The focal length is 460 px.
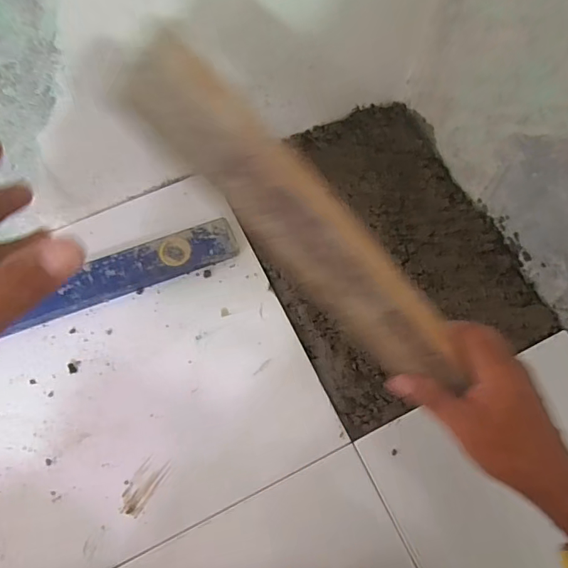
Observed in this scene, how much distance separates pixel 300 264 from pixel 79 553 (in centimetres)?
39.0

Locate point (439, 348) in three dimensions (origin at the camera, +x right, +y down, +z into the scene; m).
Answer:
(0.118, 0.049, 0.351)

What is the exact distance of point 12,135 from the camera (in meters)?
0.454

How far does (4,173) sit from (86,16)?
0.646 feet

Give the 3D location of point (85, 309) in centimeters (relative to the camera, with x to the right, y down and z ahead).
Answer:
(-24.1, 3.1, 56.3)

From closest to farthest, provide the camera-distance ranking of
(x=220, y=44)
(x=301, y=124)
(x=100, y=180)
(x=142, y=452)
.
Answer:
(x=220, y=44) < (x=142, y=452) < (x=100, y=180) < (x=301, y=124)

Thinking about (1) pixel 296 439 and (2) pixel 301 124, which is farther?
(2) pixel 301 124

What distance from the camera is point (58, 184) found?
535 mm

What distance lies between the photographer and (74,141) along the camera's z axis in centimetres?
50.0

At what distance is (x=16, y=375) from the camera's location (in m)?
0.538

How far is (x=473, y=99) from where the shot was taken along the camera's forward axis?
0.546 meters

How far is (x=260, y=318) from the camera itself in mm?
563

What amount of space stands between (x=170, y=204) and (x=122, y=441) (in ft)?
1.005

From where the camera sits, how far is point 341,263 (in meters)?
0.331

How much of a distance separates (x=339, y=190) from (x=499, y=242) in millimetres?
217

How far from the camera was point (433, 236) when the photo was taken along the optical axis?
0.603 m

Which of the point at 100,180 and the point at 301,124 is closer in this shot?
the point at 100,180

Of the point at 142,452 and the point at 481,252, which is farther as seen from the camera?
the point at 481,252

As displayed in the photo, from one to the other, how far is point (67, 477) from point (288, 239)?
38.0 cm

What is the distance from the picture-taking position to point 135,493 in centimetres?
49.6

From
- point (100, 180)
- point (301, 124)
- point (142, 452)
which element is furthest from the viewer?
point (301, 124)

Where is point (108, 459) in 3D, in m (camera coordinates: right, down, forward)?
(-0.193, 0.193, 0.508)

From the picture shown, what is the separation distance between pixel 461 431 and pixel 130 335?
0.380 metres
